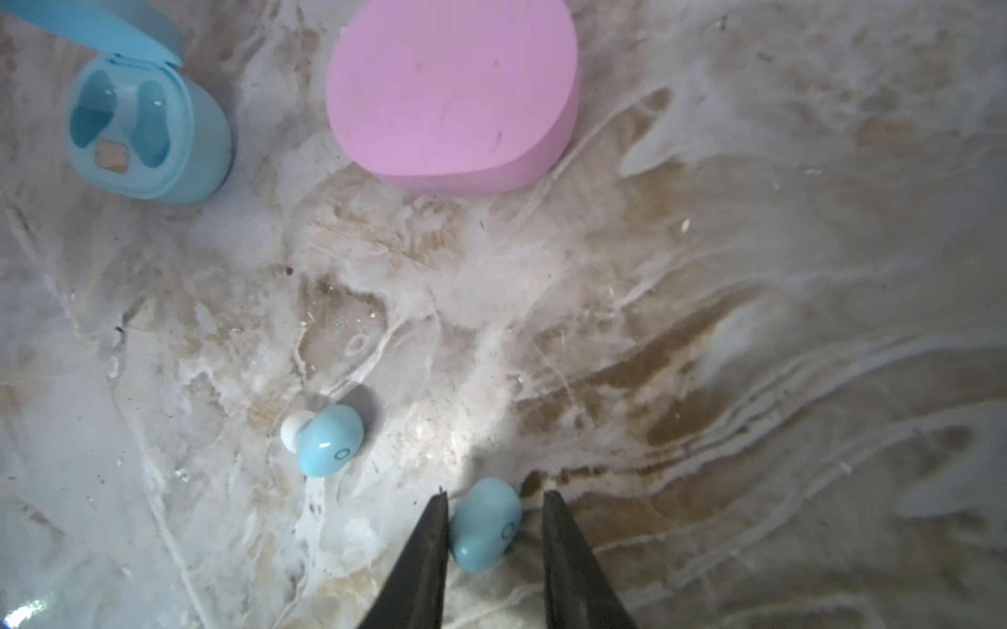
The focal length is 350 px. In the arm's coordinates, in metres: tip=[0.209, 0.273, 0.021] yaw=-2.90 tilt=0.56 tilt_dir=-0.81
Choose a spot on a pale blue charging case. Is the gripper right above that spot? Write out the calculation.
Pale blue charging case: pixel (148, 132)
Going straight down, the gripper lands at: (491, 512)
Gap right in the picture ≈ -0.108 m
Gap up in the picture ≈ 0.105 m
Picture right, in the arm's axes = (cos(yaw), sin(yaw)) = (cos(-2.90), sin(-2.90)) = (-0.971, -0.239)
Picture up, in the arm's axes = (-sin(yaw), cos(yaw)) = (0.239, -0.971)
Move = gap right × picture right + gap up × picture up = -0.108 × (-0.971, -0.239) + 0.105 × (0.239, -0.971) = (0.130, -0.076) m
Goal = tip + move = (0.209, 0.273) + (0.130, -0.076) = (0.339, 0.197) m
Distance to move = √(0.130² + (-0.076)²) = 0.151 m
Lined up (within 0.02 m)? 0.151 ≥ 0.02, so no
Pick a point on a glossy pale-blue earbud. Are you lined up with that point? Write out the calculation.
Glossy pale-blue earbud: pixel (484, 525)
Going straight down, the gripper lands at: (491, 512)
Gap right in the picture ≈ -0.001 m
Gap up in the picture ≈ -0.002 m
Picture right, in the arm's axes = (cos(yaw), sin(yaw)) = (cos(-2.90), sin(-2.90)) = (-0.971, -0.239)
Picture up, in the arm's axes = (-sin(yaw), cos(yaw)) = (0.239, -0.971)
Move = gap right × picture right + gap up × picture up = -0.001 × (-0.971, -0.239) + (-0.002) × (0.239, -0.971) = (0.000, 0.002) m
Goal = tip + move = (0.209, 0.273) + (0.000, 0.002) = (0.209, 0.275) m
Distance to move = √(0.000² + 0.002²) = 0.002 m
Lined up (within 0.02 m)? 0.002 < 0.02, so yes
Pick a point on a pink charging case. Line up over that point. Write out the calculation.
Pink charging case: pixel (452, 86)
Going straight down, the gripper lands at: (491, 512)
Gap right in the picture ≈ -0.001 m
Gap up in the picture ≈ 0.095 m
Picture right, in the arm's axes = (cos(yaw), sin(yaw)) = (cos(-2.90), sin(-2.90)) = (-0.971, -0.239)
Picture up, in the arm's axes = (-sin(yaw), cos(yaw)) = (0.239, -0.971)
Move = gap right × picture right + gap up × picture up = -0.001 × (-0.971, -0.239) + 0.095 × (0.239, -0.971) = (0.024, -0.092) m
Goal = tip + move = (0.209, 0.273) + (0.024, -0.092) = (0.233, 0.181) m
Distance to move = √(0.024² + (-0.092)²) = 0.095 m
Lined up to begin with (within 0.02 m)? 0.095 ≥ 0.02, so no
